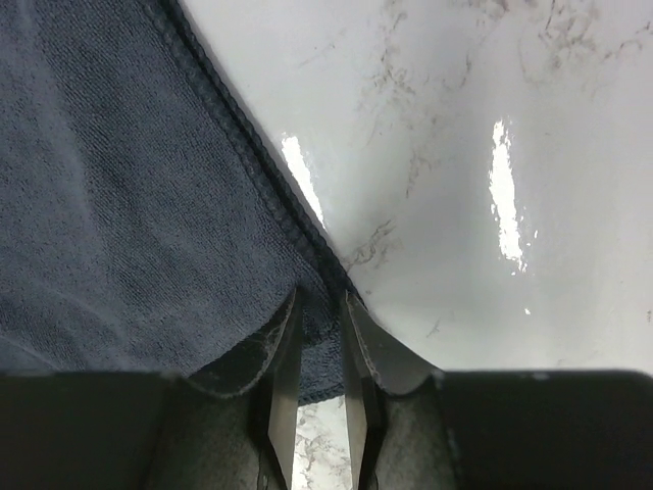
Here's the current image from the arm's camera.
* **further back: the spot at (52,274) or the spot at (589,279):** The spot at (52,274).
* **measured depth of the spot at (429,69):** 11.5 cm.
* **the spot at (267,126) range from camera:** 13.4 cm.
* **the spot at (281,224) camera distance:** 14.3 cm.
